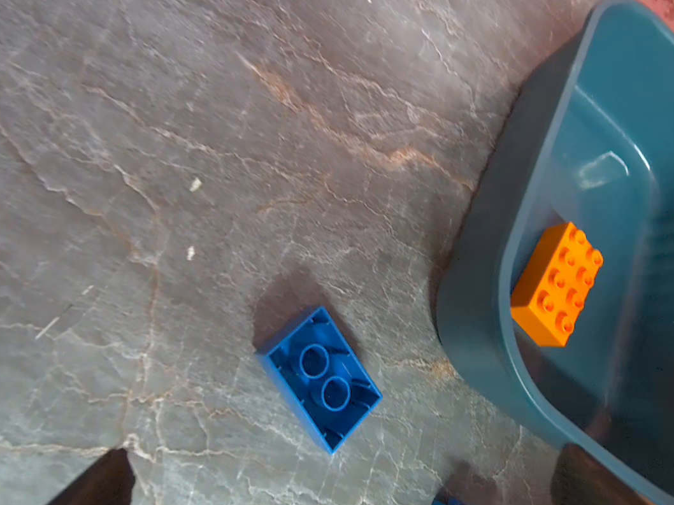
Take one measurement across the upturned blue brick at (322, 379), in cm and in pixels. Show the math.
Physical size ≈ 3.2 cm
Opposite edges: (293, 400), (356, 356)
Size in pixels = √((356 − 293)² + (400 − 356)²) = 77 px
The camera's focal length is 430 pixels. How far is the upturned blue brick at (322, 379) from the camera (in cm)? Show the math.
Depth = focal length × physical size ÷ size in pixels = 430 × 3.2 ÷ 77 = 17.9 cm
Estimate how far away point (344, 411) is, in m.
0.189
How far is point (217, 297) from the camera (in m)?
0.191
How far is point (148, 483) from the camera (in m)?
0.167
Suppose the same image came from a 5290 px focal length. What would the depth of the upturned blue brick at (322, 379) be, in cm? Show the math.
Depth = focal length × physical size ÷ size in pixels = 5290 × 3.2 ÷ 77 = 219.8 cm
